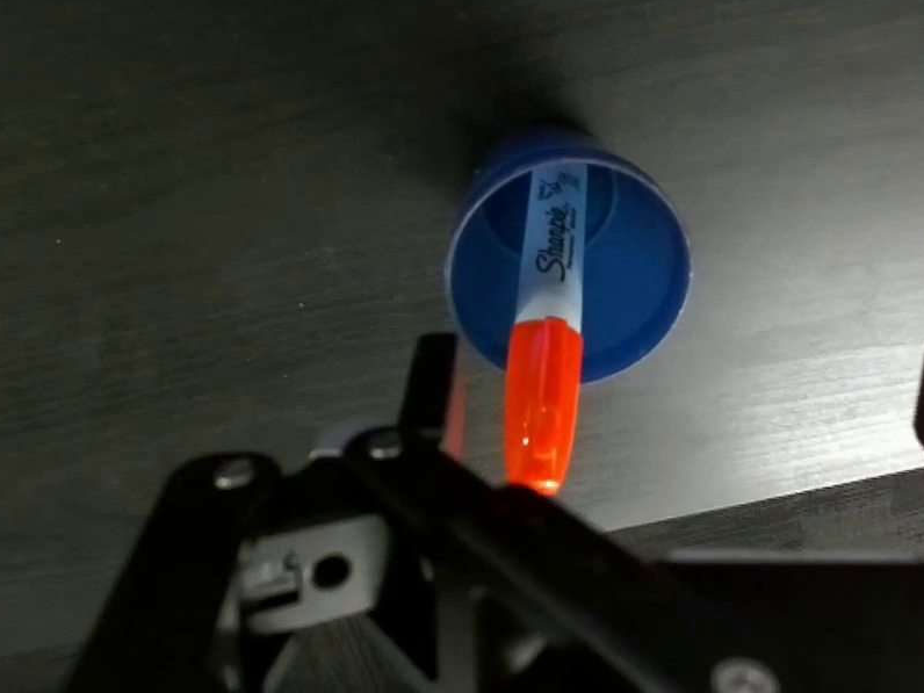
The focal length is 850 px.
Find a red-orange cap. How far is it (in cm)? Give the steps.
Position in the image: (546, 346)
Edges: (505, 402), (576, 408)
Span in pixels = sqrt((576 - 505)^2 + (408 - 402)^2) = 71 px
Actual span: about 2.1 cm
Depth = focal length * actual span / span in pixels = 850 * 2.1 / 71 = 25.1 cm
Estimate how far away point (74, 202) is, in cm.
31.9
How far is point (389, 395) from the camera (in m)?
0.36
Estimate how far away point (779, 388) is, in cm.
37.6
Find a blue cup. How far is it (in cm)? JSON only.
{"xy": [639, 265], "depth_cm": 29.6}
